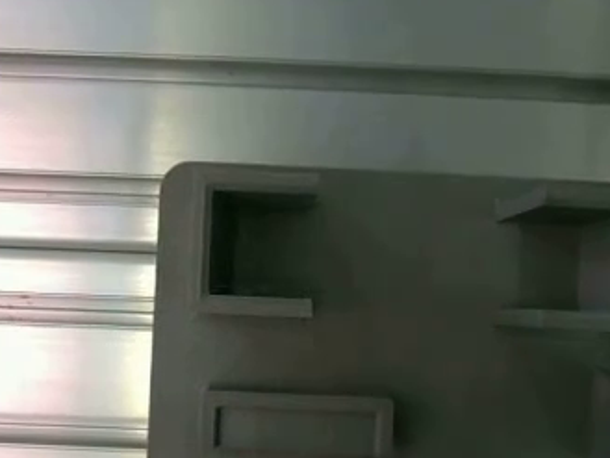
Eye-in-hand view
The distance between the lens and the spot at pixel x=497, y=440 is 0.232 m.
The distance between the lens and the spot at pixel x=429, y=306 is 0.234 m.
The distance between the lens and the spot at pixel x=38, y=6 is 0.242 m.
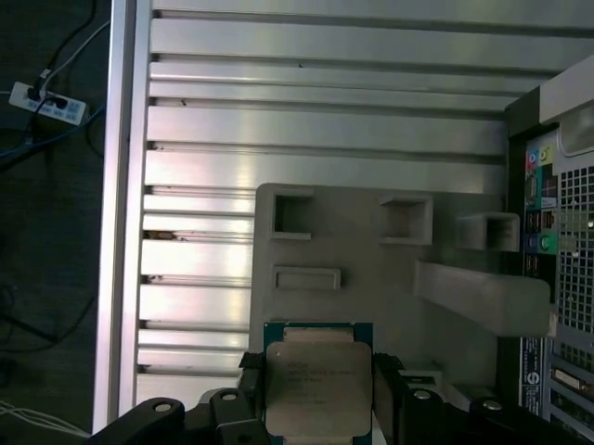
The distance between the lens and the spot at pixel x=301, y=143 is 0.325 m.
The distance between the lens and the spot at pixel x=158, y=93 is 0.325 m.
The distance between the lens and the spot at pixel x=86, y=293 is 1.122 m.
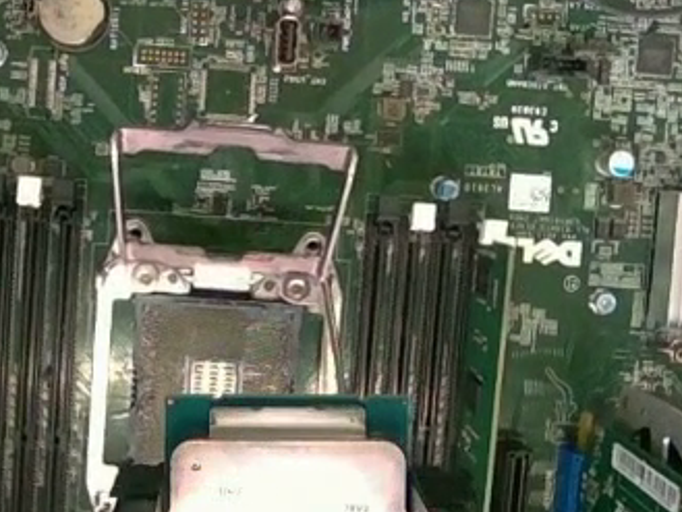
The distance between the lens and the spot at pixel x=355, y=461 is 0.148 m.
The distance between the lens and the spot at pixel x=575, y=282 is 0.273 m.
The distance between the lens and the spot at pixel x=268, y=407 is 0.152 m.
